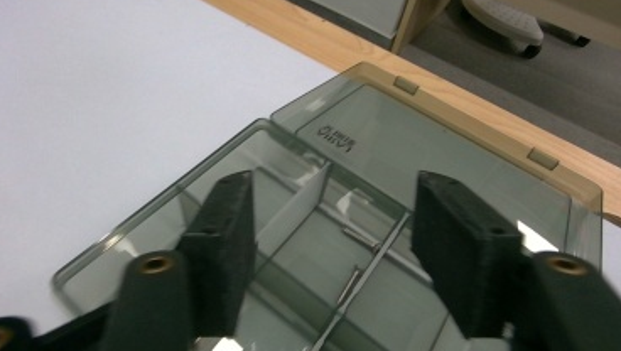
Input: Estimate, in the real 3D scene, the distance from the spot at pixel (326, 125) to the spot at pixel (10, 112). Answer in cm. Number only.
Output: 21
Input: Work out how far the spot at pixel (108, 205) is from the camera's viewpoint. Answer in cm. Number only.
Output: 21
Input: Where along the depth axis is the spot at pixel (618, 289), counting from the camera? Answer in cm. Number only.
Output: 22
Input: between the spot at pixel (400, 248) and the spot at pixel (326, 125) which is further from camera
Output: spot at pixel (326, 125)
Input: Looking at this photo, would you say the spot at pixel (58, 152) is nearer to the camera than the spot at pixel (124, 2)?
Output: yes
